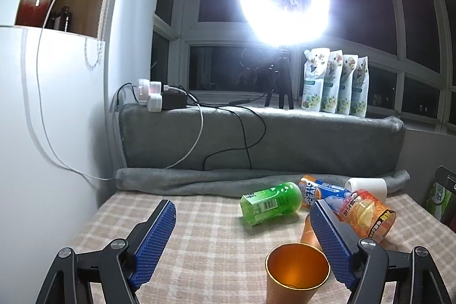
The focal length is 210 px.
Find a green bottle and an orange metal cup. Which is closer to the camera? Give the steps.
Green bottle: at (270, 202), depth ~ 37.4 cm
Orange metal cup: at (295, 279), depth ~ 22.4 cm
Compare the depths: 22.4 < 37.4
Closer: orange metal cup
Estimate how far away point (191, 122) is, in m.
0.474
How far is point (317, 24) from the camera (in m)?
0.497
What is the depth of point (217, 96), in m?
1.209
